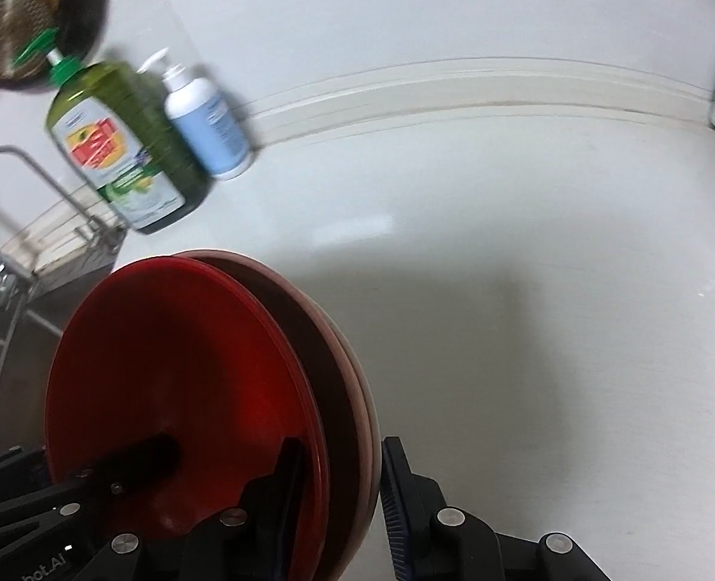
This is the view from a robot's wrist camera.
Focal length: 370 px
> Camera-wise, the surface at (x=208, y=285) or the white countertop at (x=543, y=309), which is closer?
The surface at (x=208, y=285).
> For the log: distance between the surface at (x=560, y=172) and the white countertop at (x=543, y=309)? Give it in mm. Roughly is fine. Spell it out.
One hundred sixty-four millimetres.
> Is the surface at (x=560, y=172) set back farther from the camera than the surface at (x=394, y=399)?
Yep.
